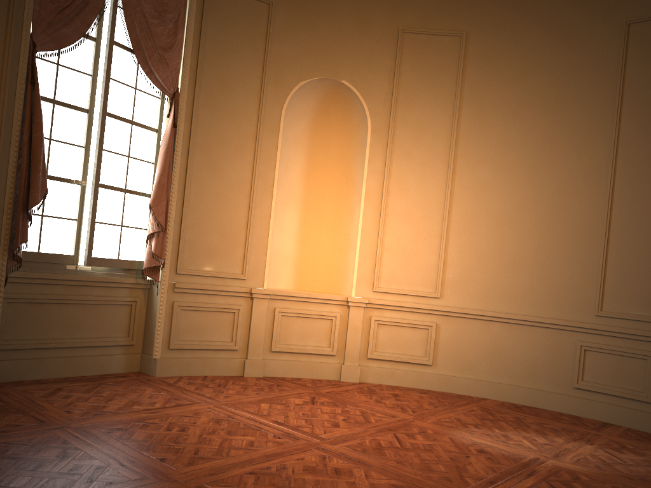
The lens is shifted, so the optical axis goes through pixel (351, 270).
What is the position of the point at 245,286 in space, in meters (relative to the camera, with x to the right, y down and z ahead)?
(-1.07, 0.16, 5.66)

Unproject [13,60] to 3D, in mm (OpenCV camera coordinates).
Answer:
(-2477, -1540, 4133)

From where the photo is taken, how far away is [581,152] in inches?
217

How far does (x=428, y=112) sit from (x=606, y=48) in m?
1.79

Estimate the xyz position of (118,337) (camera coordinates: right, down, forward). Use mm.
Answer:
(-2158, 621, 5222)

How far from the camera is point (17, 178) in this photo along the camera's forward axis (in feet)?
14.1

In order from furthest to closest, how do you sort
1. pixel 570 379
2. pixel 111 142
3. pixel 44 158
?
1. pixel 570 379
2. pixel 111 142
3. pixel 44 158

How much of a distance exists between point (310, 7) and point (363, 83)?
0.93 metres

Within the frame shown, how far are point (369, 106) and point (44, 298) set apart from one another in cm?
361

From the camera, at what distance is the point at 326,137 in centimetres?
634

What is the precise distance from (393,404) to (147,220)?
287 centimetres

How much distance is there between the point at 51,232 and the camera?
470cm

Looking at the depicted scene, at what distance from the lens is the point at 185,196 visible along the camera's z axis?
5.29 m

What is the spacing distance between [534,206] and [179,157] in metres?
3.50

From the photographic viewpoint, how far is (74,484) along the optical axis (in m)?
2.69

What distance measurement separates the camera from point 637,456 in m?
4.16

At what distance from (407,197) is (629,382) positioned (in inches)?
109

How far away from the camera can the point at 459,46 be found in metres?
5.95

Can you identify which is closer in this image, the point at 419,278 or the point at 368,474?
the point at 368,474

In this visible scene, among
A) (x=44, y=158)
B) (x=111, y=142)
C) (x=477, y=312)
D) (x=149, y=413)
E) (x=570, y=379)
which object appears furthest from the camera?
(x=477, y=312)

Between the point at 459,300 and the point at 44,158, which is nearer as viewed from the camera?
the point at 44,158

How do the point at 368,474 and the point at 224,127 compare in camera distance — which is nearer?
the point at 368,474

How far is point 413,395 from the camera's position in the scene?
18.2 feet
